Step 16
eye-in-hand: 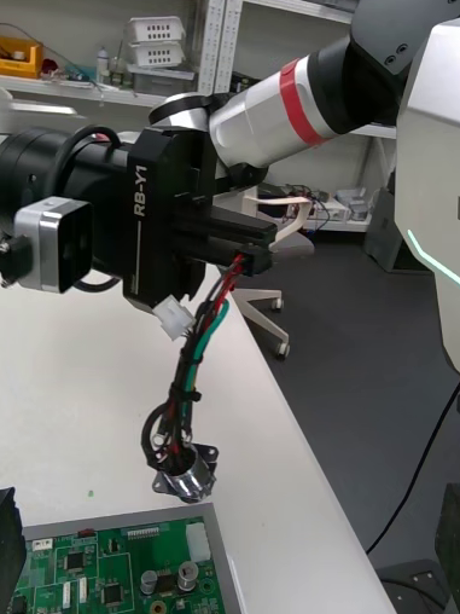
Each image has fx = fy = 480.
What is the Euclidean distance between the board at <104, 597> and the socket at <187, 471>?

About 11.0 cm

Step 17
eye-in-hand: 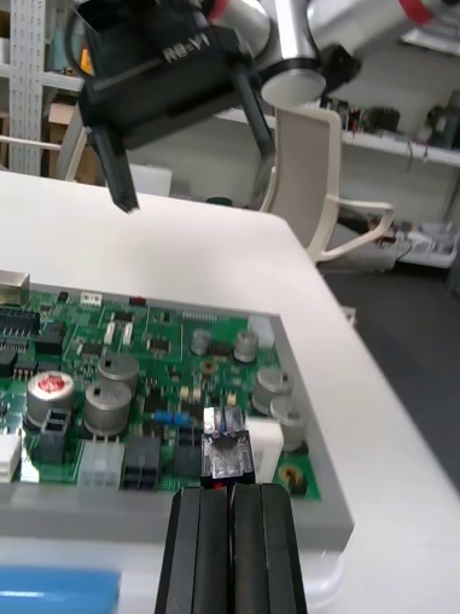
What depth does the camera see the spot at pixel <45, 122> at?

About 251.5 cm

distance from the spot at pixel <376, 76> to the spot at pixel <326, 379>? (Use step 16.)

About 189.8 cm

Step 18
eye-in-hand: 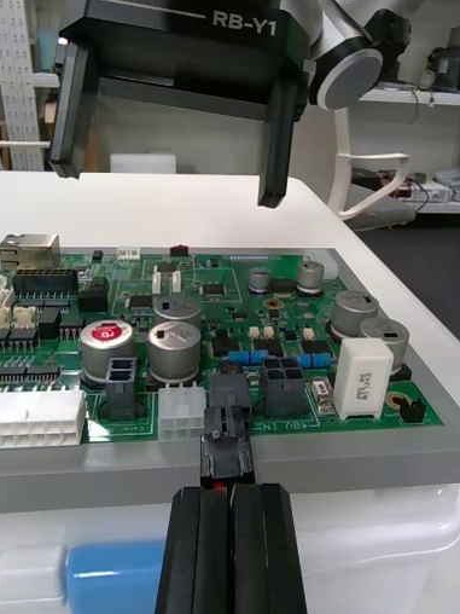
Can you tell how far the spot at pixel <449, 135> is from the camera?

About 323.3 cm

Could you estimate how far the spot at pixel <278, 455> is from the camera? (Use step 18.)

About 13.7 cm

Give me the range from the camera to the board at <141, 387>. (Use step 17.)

About 22.4 cm

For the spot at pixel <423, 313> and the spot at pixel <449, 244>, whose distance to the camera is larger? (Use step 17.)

The spot at pixel <449, 244>

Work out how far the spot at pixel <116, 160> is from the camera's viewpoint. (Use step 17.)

About 31.6 cm

